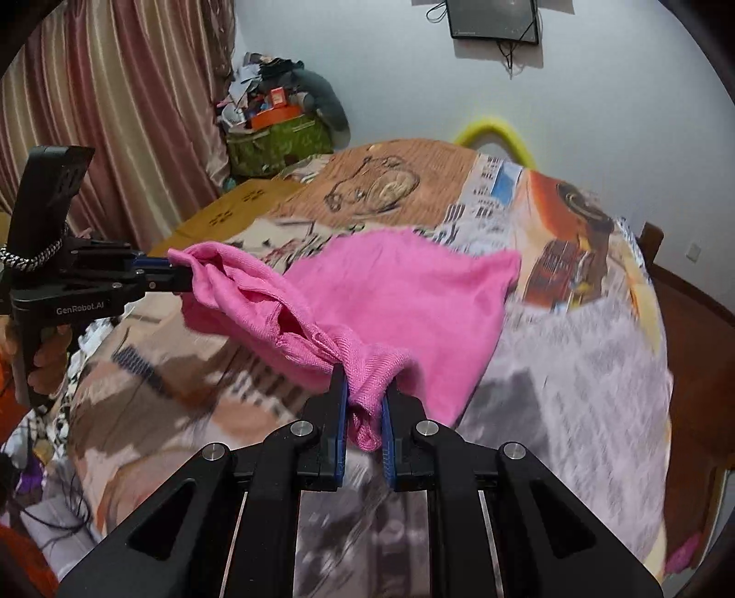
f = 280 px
**Question:** Check whether the spot at pixel 196,224 lies at a greater depth than the spot at pixel 500,327. Reply YES or NO.
**Answer:** YES.

**Question:** When you look at this photo, can you tell me which of the two, the spot at pixel 436,317 or the spot at pixel 245,465, is positioned farther away from the camera that took it?
**Answer:** spot at pixel 436,317

**Question:** Which of the spot at pixel 502,380 and the spot at pixel 139,191 is the camera farther from?
**Answer:** spot at pixel 139,191

**Question:** What's the camera depth reading for the spot at pixel 408,175? Use cm. Roughly is fine. Digits only.
**Answer:** 59

**Question:** How far do you reckon the spot at pixel 139,191 is from the spot at pixel 436,317? Use cm. Roughly is fine. Digits only.
**Answer:** 173

**Question:** What is the Euclidean distance between the spot at pixel 500,327 and the spot at pixel 196,224? Use cm. Roughly is fine. Digits only.
**Answer:** 88

